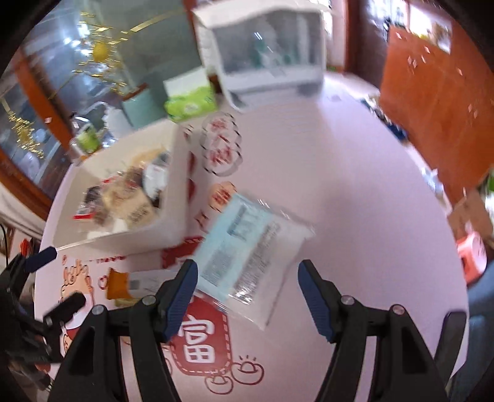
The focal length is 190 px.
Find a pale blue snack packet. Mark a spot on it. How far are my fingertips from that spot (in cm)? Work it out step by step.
Where the fingertips would meet: pixel (249, 264), depth: about 12.9 cm
Pale blue snack packet: pixel (247, 247), depth: about 22.2 cm
Ahead = object depth - fingertip depth = 22.2 - 12.9 = 9.3 cm
Right of the fingertips: about -0.1 cm
Down from the fingertips: about 0.5 cm
Total distance = sqrt(ahead^2 + right^2 + down^2) = sqrt(9.3^2 + (-0.1)^2 + 0.5^2) = 9.3 cm
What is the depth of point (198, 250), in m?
0.244
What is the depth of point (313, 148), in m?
0.333
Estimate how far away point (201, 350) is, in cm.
19.6
